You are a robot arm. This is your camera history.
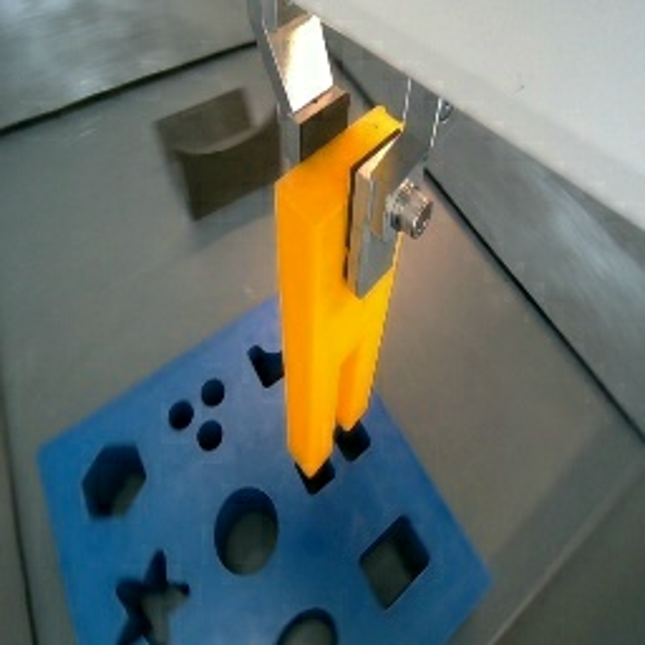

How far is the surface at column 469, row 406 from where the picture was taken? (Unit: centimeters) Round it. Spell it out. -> Thirty-six centimetres.
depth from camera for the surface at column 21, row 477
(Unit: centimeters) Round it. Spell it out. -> Thirty-two centimetres.
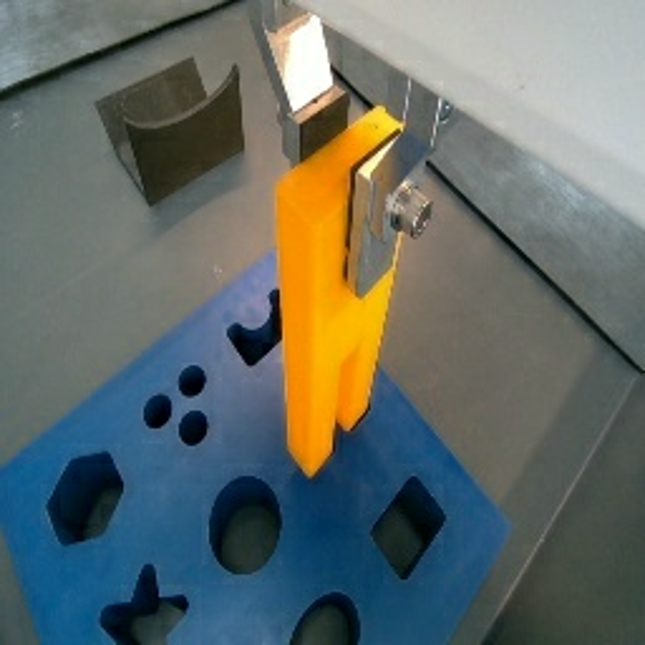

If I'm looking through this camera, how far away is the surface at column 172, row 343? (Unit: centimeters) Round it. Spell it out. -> Twenty-eight centimetres.
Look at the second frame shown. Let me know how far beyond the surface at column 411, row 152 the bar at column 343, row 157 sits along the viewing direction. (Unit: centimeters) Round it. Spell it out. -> Two centimetres.
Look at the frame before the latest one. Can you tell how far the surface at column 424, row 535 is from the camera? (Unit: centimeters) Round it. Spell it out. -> Twenty-seven centimetres.
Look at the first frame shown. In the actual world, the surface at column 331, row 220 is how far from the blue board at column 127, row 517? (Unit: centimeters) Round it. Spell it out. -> Twenty-three centimetres.
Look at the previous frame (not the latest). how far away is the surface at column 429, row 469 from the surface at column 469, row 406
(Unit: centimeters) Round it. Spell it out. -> Six centimetres.
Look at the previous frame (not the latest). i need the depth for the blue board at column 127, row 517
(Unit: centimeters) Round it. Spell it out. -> Twenty-six centimetres.
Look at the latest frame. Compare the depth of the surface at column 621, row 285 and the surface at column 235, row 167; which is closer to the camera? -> The surface at column 621, row 285.
